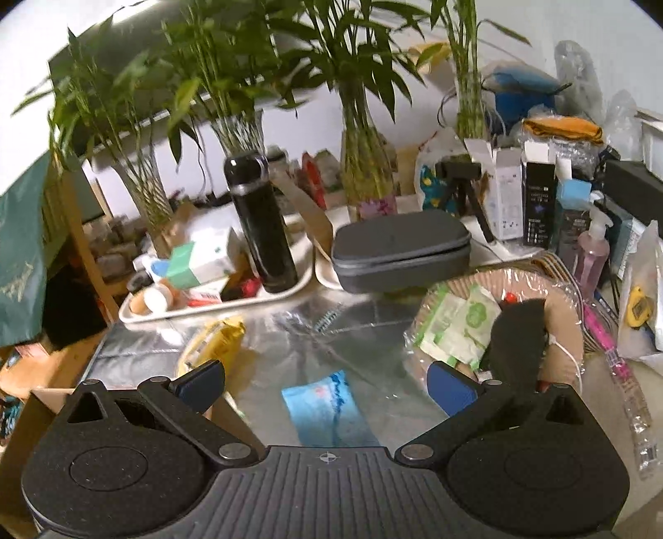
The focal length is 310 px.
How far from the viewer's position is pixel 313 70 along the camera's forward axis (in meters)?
0.452

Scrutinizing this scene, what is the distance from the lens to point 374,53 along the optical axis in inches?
16.80

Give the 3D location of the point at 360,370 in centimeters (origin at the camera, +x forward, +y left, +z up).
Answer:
(38.2, -4.1, -10.3)

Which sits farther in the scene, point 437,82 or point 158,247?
point 437,82

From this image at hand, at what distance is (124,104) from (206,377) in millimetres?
638

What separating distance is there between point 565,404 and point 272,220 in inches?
17.74

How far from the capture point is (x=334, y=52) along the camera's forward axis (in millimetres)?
416

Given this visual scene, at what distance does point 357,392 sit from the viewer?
35.9 centimetres

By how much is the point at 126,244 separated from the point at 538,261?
4.108ft

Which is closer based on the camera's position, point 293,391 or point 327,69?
point 293,391

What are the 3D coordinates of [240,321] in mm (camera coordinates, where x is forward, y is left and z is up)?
(444, 128, -47)

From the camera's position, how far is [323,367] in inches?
15.69

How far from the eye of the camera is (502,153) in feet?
1.365

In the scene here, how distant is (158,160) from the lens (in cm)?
103.9

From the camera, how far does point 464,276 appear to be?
1.398 ft

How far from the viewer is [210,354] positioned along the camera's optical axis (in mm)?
387

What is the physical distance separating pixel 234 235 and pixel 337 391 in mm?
360

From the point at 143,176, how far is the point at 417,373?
0.650 m

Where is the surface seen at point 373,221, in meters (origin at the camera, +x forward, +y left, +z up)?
(0.522, -0.077, 0.116)

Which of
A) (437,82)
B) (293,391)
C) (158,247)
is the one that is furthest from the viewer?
(437,82)

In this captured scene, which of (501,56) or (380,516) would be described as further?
(501,56)

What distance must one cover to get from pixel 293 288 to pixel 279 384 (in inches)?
7.66

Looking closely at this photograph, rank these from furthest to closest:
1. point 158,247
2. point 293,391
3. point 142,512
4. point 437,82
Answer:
point 437,82, point 158,247, point 293,391, point 142,512
